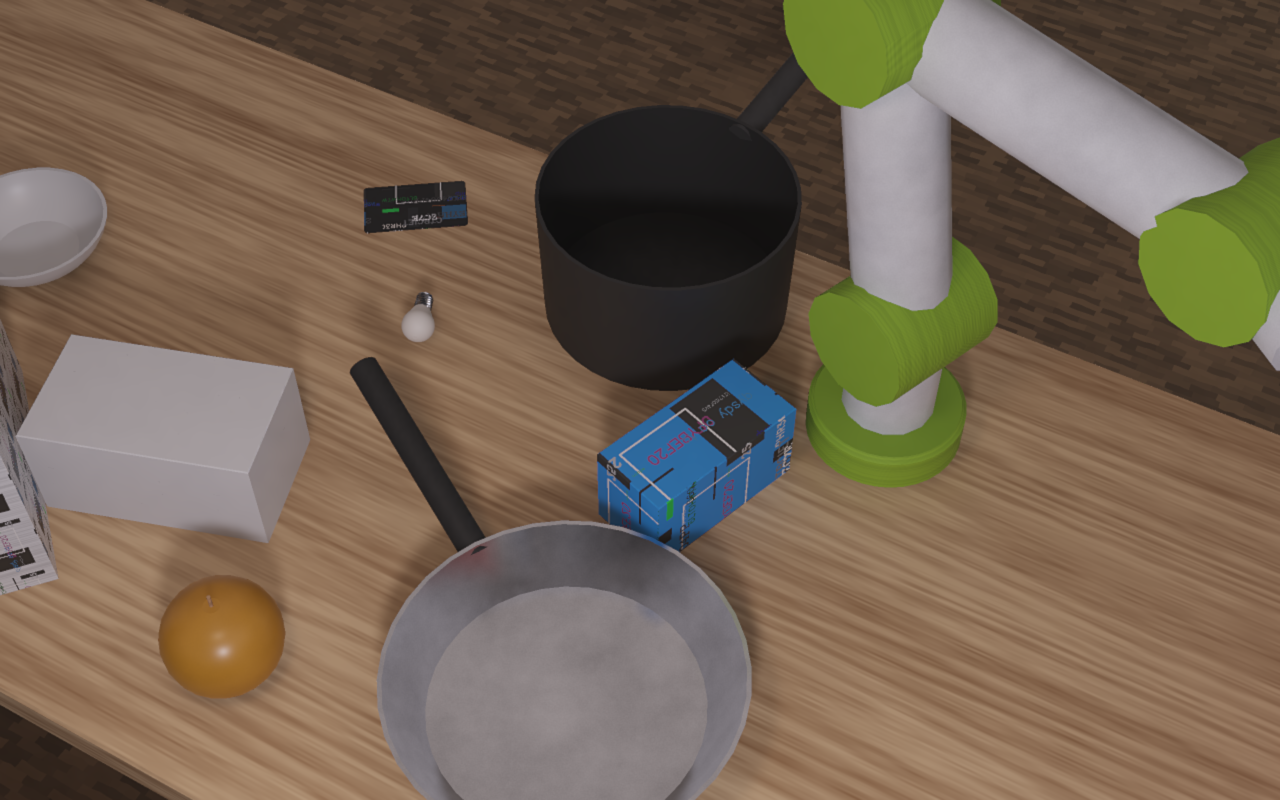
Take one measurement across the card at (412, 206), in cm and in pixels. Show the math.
Actual span ≈ 8.5 cm
Opposite edges: (364, 210), (466, 203)
Span in pixels = √((466 − 364)² + (210 − 203)²) = 102 px
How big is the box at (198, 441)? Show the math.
Actual span ≈ 19.0 cm
Opposite edges: (28, 413), (301, 459)
Span in pixels = √((301 − 28)² + (459 − 413)²) = 277 px
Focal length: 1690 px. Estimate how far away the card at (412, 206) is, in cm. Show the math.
Distance from the camera = focal length × actual span ÷ span in pixels = 1690 × 8.5 ÷ 102 = 140.8 cm
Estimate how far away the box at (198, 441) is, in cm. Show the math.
Distance from the camera = focal length × actual span ÷ span in pixels = 1690 × 19.0 ÷ 277 = 115.9 cm
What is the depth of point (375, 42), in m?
2.823
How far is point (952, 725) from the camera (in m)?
1.111
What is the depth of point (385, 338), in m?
1.325
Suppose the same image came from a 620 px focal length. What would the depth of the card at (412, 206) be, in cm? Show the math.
Distance from the camera = focal length × actual span ÷ span in pixels = 620 × 8.5 ÷ 102 = 51.7 cm
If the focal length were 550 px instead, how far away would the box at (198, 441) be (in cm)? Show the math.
Distance from the camera = focal length × actual span ÷ span in pixels = 550 × 19.0 ÷ 277 = 37.7 cm
